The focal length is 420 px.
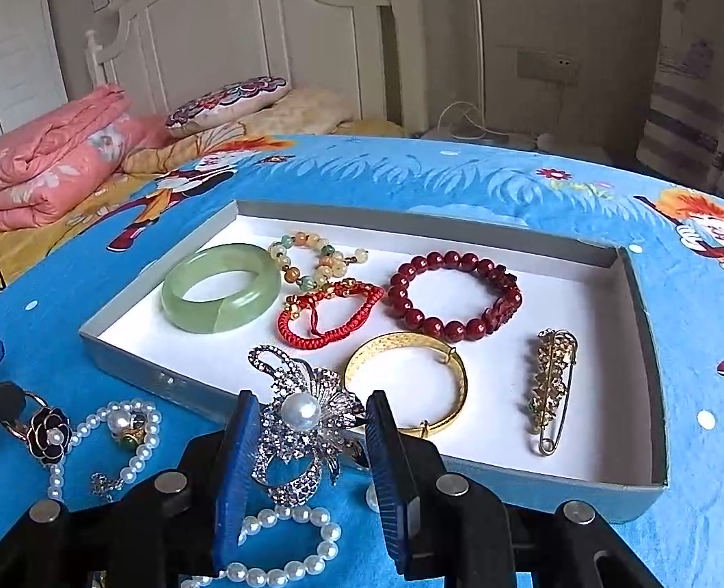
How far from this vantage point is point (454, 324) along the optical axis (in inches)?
8.52

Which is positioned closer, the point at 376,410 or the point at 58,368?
the point at 376,410

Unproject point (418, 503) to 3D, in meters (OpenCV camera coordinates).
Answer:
(0.011, 0.039, 0.072)

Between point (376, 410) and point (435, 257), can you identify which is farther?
point (435, 257)

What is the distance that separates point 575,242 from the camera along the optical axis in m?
0.24

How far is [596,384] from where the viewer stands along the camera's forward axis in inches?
7.39

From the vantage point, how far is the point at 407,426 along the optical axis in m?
0.18

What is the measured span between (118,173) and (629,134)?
58.93 inches

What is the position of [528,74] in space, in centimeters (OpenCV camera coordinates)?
(46.1, -58.6, 96.2)

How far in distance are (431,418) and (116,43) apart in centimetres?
198.1

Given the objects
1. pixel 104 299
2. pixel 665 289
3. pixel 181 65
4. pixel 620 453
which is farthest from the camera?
pixel 181 65

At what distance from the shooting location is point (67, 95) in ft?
5.63

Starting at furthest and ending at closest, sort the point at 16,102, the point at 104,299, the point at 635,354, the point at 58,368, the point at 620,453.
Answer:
the point at 16,102, the point at 104,299, the point at 58,368, the point at 635,354, the point at 620,453

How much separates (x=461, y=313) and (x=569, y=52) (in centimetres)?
103.7

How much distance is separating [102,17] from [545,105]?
6.121ft

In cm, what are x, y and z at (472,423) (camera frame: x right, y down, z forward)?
(5.1, 5.7, 17.8)

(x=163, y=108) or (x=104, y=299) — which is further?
(x=163, y=108)

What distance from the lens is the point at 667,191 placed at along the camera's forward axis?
0.39 m

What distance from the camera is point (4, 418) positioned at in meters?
0.13

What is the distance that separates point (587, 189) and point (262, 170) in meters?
0.36

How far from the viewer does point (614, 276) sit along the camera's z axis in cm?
23.5

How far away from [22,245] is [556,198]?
1.11 m

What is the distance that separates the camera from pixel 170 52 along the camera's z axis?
1.31 metres
